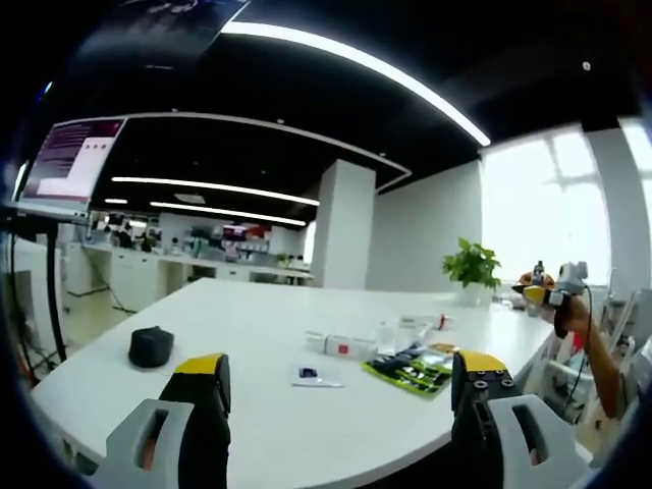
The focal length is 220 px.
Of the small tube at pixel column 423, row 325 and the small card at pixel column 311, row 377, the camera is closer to the small card.
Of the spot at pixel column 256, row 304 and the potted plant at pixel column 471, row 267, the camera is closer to the spot at pixel column 256, row 304.
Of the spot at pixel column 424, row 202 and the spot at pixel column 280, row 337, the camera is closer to the spot at pixel column 280, row 337.
